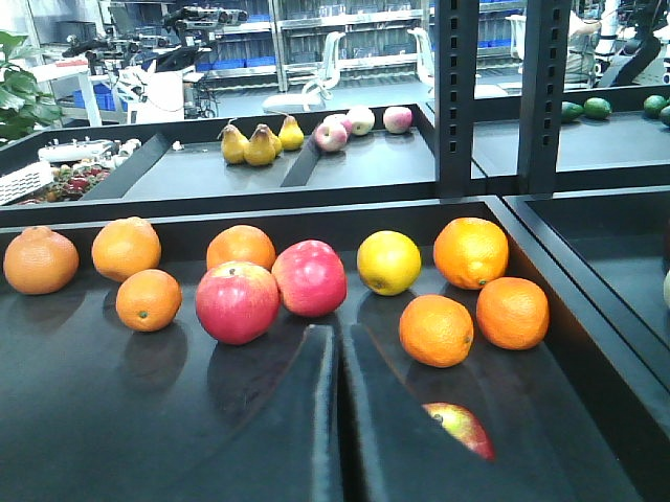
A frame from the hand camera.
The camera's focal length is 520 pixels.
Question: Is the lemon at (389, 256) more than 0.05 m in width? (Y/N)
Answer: Y

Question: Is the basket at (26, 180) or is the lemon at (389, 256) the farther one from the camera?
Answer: The basket

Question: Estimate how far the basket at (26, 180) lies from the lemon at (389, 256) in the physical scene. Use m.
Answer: 0.939 m

